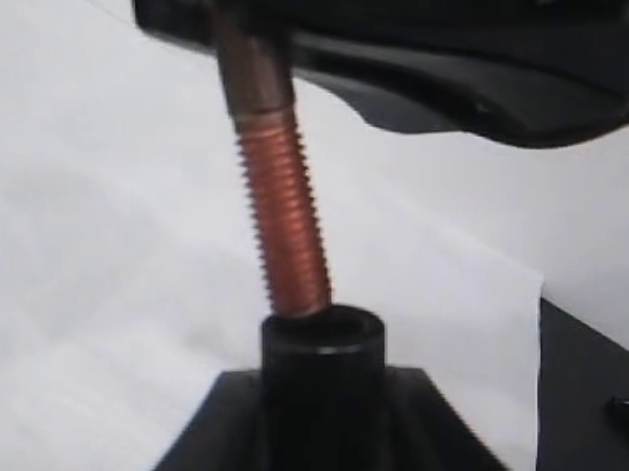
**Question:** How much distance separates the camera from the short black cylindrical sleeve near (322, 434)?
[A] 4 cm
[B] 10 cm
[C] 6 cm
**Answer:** [B] 10 cm

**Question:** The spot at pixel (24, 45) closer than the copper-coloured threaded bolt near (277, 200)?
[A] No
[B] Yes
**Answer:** [A] No

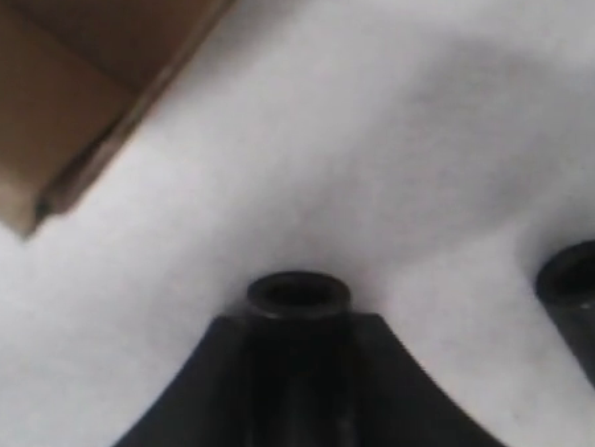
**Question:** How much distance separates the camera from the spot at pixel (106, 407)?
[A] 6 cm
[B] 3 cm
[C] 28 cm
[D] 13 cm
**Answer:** [D] 13 cm

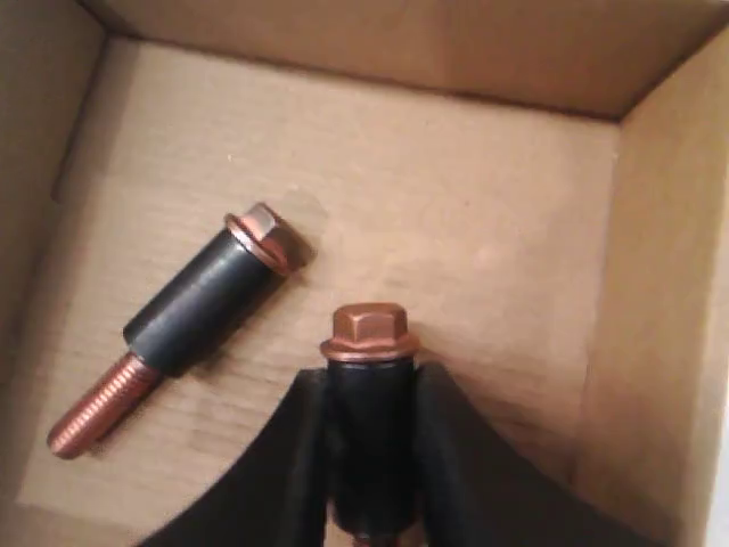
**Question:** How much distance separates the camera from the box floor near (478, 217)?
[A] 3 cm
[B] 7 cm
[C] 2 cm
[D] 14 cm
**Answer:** [D] 14 cm

